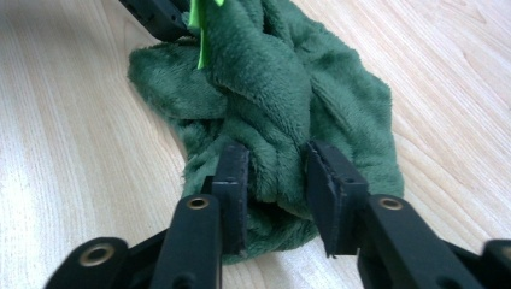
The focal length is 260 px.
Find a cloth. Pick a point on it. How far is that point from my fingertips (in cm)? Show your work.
Where the fingertips would meet: at (275, 159), depth ≈ 11.2 cm
Cloth: at (282, 92), depth ≈ 9.1 cm
Forward = object depth - fingertip depth = 9.1 - 11.2 = -2.1 cm
Right of the fingertips ≈ 0.1 cm
Down from the fingertips ≈ -2.5 cm
Total distance = √(forward² + right² + down²) = √((-2.1)² + 0.1² + (-2.5)²) = 3.3 cm
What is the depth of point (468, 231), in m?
0.155
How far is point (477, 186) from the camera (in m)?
0.168
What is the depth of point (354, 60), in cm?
14.5
